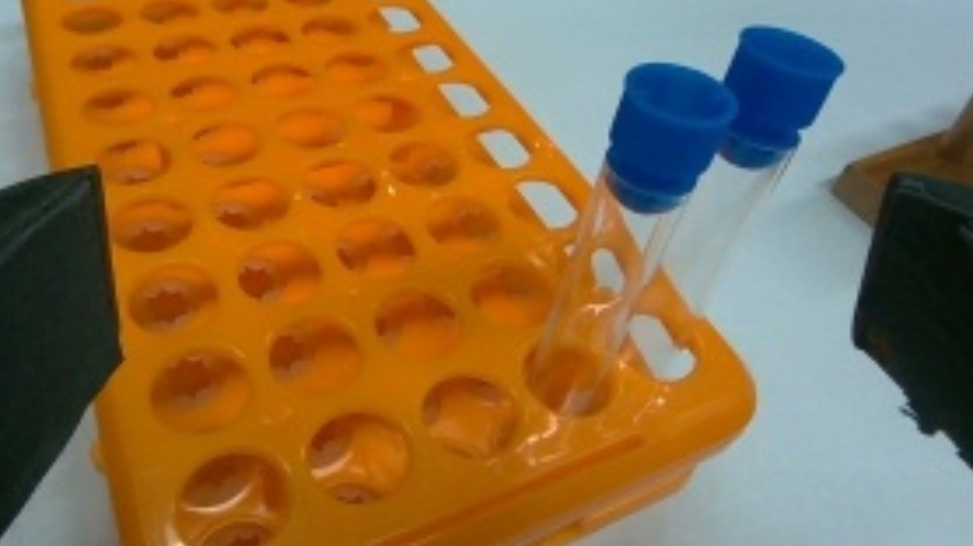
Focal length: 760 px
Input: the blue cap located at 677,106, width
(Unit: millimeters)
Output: 14
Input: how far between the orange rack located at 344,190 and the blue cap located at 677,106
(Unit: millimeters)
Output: 96
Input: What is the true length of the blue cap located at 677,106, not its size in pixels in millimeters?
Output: 23
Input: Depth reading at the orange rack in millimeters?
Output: 190
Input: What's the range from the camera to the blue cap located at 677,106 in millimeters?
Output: 113
